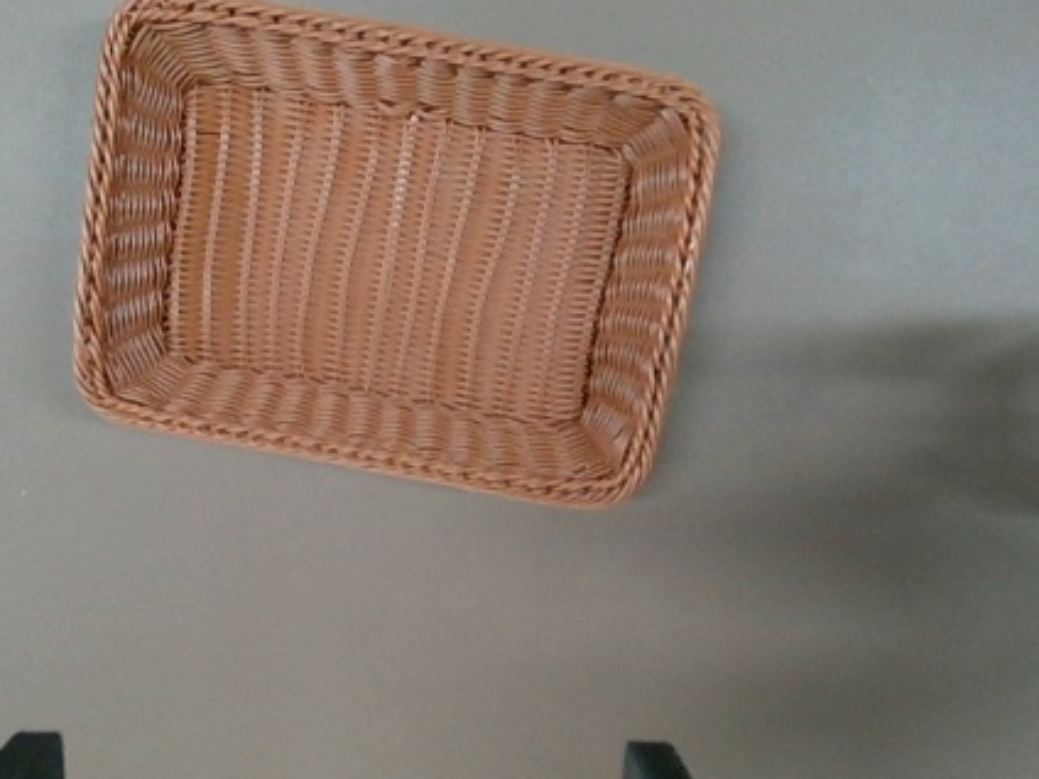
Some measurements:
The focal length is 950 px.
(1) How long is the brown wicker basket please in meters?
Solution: 0.345
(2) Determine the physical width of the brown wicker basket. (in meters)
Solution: 0.244
